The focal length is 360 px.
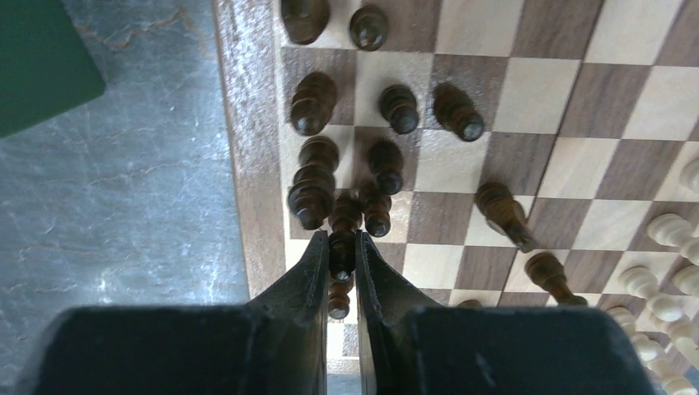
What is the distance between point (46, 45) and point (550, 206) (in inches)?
9.06

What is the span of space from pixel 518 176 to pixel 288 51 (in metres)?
0.115

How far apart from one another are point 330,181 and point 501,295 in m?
0.134

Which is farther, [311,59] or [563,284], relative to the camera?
[563,284]

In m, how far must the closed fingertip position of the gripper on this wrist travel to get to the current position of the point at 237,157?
0.061

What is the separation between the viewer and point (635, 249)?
18.5 centimetres

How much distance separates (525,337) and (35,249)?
281 millimetres

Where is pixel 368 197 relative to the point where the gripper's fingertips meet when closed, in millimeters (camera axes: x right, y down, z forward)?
(12, -18, 15)

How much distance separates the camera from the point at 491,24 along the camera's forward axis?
5.21 inches

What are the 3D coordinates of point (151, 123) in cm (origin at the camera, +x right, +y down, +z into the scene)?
(-9.9, -3.8, 17.8)

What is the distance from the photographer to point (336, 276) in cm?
12.9

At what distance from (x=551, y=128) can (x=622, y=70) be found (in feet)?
0.108

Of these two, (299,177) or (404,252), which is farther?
(404,252)

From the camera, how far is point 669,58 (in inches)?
5.44

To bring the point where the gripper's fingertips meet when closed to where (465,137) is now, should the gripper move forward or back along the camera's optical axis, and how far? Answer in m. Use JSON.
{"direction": "back", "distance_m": 0.022}

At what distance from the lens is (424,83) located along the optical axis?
0.143 m

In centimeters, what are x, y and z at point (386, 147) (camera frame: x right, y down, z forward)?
(1.6, -2.2, 15.3)

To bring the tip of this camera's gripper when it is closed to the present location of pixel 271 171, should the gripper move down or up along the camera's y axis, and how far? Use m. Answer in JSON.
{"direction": "up", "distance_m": 0.030}

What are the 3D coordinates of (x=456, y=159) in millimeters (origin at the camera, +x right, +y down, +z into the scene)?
(49, -18, 160)

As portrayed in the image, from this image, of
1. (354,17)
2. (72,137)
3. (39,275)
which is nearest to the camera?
(354,17)

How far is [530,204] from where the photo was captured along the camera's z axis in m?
0.171

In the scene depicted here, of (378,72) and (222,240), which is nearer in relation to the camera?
(378,72)

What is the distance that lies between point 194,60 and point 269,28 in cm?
5.0

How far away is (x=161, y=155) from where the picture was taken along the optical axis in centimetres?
18.7

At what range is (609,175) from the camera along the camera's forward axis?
163 millimetres

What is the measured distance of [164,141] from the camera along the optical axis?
182 millimetres

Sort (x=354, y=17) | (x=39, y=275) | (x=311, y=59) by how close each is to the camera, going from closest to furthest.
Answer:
(x=354, y=17) < (x=311, y=59) < (x=39, y=275)
